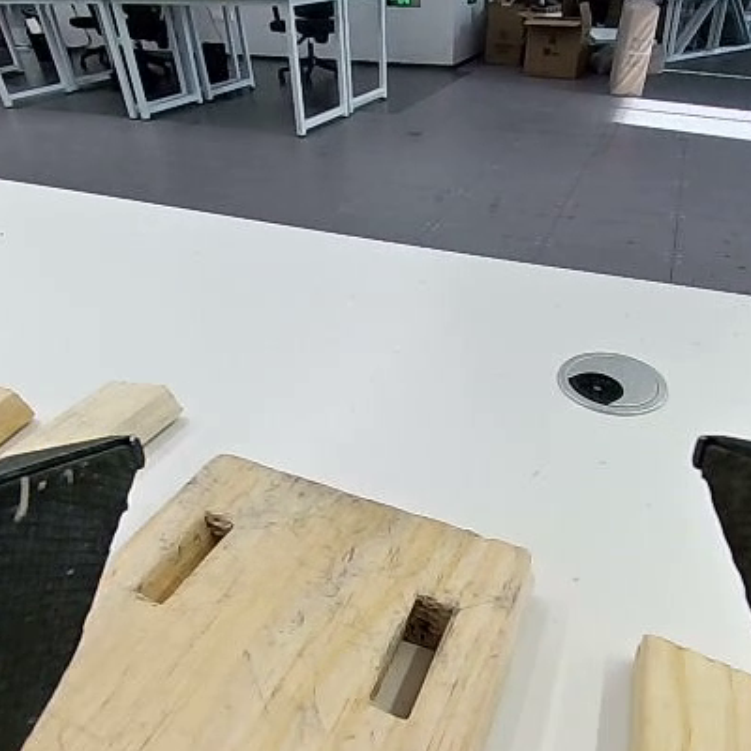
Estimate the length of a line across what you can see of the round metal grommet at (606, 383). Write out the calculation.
Physical span ≈ 5.8 cm
Opposite edges: (560, 383), (665, 383)
Span in pixels = 665 - 560 = 105 px
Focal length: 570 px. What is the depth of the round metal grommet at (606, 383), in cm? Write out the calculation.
Depth = focal length · physical span / span in pixels = 570 · 5.8 / 105 = 31.5 cm
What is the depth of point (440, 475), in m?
0.266
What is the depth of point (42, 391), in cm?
31.8
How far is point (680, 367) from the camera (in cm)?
32.9
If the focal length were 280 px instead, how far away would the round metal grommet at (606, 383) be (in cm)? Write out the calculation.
Depth = focal length · physical span / span in pixels = 280 · 5.8 / 105 = 15.5 cm
